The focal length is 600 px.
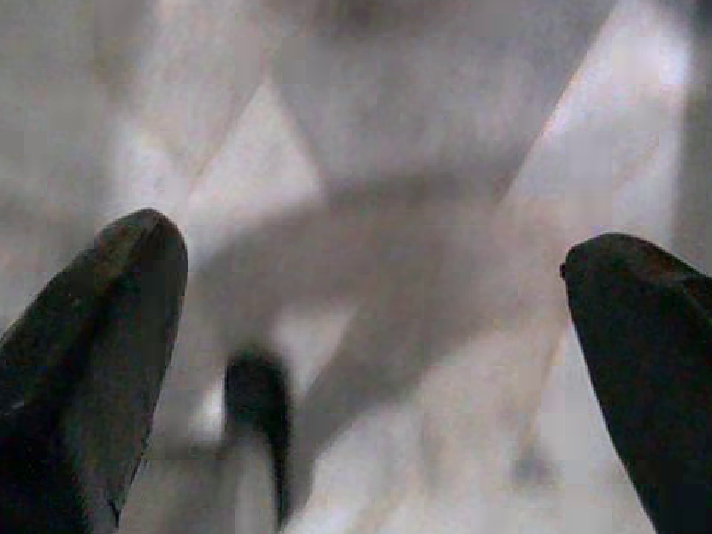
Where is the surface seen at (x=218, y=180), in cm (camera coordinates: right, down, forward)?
(-15.3, -9.6, 65.4)

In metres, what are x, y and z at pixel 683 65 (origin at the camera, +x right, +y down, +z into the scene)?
(0.382, -0.236, 0.704)

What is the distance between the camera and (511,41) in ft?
2.257

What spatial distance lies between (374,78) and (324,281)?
0.779 ft

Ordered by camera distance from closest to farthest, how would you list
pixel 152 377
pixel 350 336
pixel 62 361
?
pixel 62 361, pixel 152 377, pixel 350 336

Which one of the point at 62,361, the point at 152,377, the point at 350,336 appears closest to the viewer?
the point at 62,361

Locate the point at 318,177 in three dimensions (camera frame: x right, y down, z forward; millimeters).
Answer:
(-42, -100, 661)

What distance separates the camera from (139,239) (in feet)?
0.262

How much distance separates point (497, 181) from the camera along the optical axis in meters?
0.676

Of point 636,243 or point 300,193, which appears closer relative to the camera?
point 636,243

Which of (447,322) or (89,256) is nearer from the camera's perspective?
(89,256)

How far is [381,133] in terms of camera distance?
2.195ft

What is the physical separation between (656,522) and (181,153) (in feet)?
2.099

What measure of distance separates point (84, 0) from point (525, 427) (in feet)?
2.277

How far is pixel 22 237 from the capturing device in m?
0.642

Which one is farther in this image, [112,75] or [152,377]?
[112,75]

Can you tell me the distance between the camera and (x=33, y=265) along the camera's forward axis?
0.640m

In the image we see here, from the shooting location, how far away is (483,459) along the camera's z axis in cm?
66.1

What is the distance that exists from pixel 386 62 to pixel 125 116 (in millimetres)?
301

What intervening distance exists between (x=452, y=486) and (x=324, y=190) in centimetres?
34.8

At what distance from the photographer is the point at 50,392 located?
0.193 feet

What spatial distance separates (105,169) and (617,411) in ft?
2.153

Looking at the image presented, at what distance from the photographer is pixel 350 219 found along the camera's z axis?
0.660 metres
